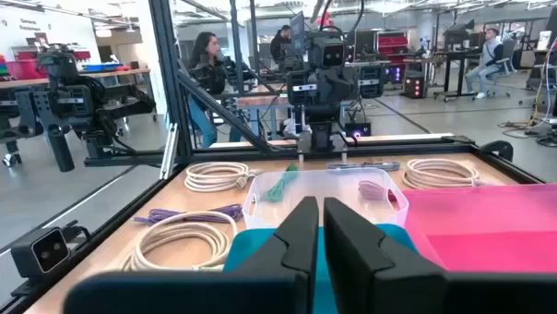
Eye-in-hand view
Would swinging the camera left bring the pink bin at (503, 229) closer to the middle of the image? no
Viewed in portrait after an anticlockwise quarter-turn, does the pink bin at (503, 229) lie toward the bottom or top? top
